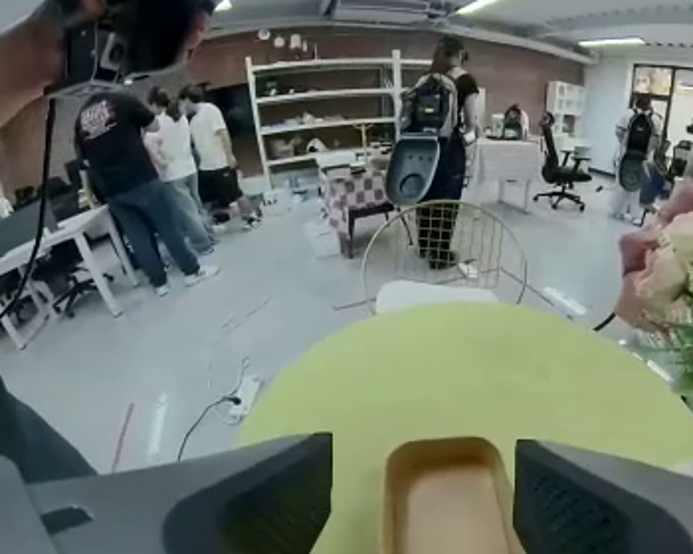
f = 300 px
**Question:** When you look at this photo, can you tell me which of the two, pixel (527, 30) or the container at (454, 539), is positioned farther away from the camera that took it? Tell me briefly.
**Answer:** Farther: pixel (527, 30)

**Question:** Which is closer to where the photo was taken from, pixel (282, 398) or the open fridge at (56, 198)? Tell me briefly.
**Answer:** I can't see the open fridge here.

**Question:** How far off is pixel (466, 365) from pixel (466, 111), in cm? No need to be exact. Tell me briefly.
**Answer:** Best guess: 185 centimeters.

